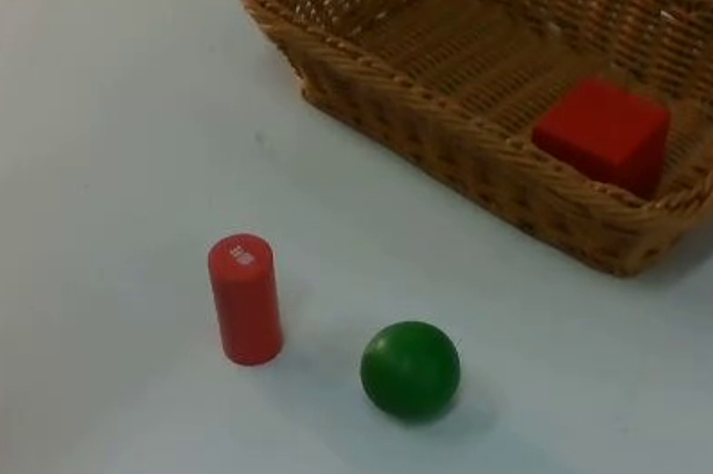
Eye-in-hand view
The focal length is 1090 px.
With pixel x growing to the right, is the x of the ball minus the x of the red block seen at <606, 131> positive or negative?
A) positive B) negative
B
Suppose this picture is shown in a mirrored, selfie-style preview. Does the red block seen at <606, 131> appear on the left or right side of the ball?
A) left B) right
A
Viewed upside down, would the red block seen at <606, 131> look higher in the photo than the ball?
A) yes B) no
B
